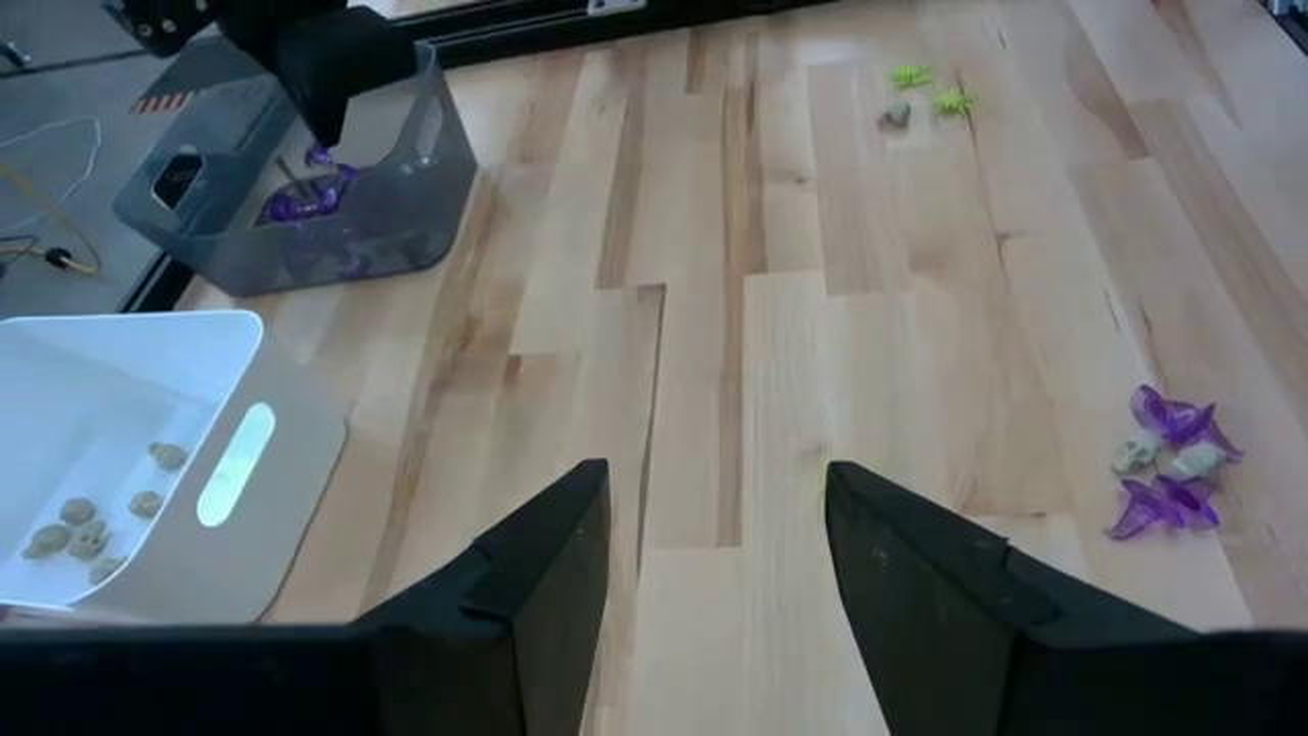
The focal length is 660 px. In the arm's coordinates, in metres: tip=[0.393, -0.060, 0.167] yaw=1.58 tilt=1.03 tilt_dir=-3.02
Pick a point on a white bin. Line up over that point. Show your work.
White bin: pixel (119, 381)
Spot straight below the gripper: (777, 711)
Error right in the image ≈ -0.355 m
Error up in the image ≈ 0.177 m
Image right, in the arm's axes = (cos(yaw), sin(yaw)) = (cos(1.58), sin(1.58)) = (-0.009, 1.000)
Image up, in the arm's axes = (-sin(yaw), cos(yaw)) = (-1.000, -0.009)
Move = error right · image right + error up · image up = -0.355 · (-0.009, 1.000) + 0.177 · (-1.000, -0.009) = (-0.174, -0.357) m
New position = tip + move = (0.393, -0.060) + (-0.174, -0.357) = (0.219, -0.417) m
Length of the move = √((-0.174)² + (-0.357)²) = 0.397 m
Lined up before moving (within 0.02 m)? 0.397 ≥ 0.02, so no
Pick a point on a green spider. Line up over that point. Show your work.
Green spider: pixel (910, 78)
Spot straight below the gripper: (777, 711)
Error right in the image ≈ 0.126 m
Error up in the image ≈ 0.368 m
Image right, in the arm's axes = (cos(yaw), sin(yaw)) = (cos(1.58), sin(1.58)) = (-0.009, 1.000)
Image up, in the arm's axes = (-sin(yaw), cos(yaw)) = (-1.000, -0.009)
Move = error right · image right + error up · image up = 0.126 · (-0.009, 1.000) + 0.368 · (-1.000, -0.009) = (-0.369, 0.123) m
New position = tip + move = (0.393, -0.060) + (-0.369, 0.123) = (0.024, 0.063) m
Length of the move = √((-0.369)² + 0.123²) = 0.389 m
Lined up before moving (within 0.02 m)? 0.389 ≥ 0.02, so no
